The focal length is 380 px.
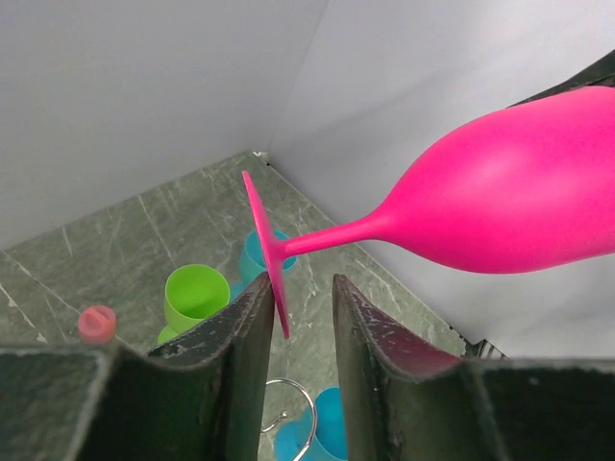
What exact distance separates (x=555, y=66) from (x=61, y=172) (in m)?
0.777

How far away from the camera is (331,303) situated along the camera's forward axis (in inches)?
30.15

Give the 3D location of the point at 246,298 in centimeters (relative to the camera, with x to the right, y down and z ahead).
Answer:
(-1.8, 2.0, 11.4)

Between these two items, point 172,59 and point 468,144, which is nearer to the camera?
point 468,144

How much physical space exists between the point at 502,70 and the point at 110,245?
2.396ft

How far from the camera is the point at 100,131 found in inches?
22.58

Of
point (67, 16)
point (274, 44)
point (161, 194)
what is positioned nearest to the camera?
point (67, 16)

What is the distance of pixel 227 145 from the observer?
0.874m

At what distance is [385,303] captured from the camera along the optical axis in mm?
823

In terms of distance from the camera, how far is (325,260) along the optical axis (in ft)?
2.738

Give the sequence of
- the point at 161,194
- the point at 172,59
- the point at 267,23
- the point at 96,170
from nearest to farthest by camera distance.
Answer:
the point at 172,59 → the point at 96,170 → the point at 267,23 → the point at 161,194

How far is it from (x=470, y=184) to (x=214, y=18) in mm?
571

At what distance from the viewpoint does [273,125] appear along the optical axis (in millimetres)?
957

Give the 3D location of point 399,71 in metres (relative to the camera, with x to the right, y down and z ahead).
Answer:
(0.177, -0.309, 0.716)

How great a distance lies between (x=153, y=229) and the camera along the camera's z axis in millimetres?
716

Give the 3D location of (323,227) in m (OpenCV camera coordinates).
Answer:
(0.040, -0.014, 0.899)

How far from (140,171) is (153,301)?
252mm

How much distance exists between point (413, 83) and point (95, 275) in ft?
2.171

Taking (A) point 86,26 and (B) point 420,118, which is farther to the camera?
(B) point 420,118

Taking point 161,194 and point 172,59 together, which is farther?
point 161,194

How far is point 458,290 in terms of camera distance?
844 millimetres

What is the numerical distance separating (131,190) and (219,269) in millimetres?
231

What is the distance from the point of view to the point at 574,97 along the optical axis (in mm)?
162
